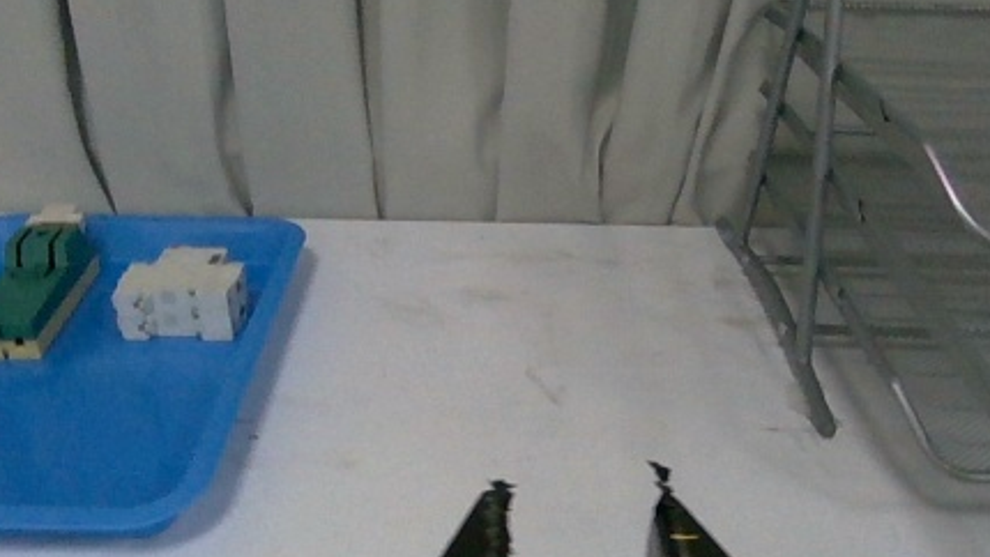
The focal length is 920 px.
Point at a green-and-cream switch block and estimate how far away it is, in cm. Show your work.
Location: (33, 281)
Opposite edges: (2, 272), (73, 312)
Span in the image = √((73 - 2)² + (312 - 272)²) = 81 px
Real span ≈ 5.3 cm
Depth = focal length · real span / span in the image = 920 · 5.3 / 81 = 60.2 cm
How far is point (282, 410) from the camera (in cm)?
53.9
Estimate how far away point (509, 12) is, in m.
0.646
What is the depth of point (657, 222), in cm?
76.1
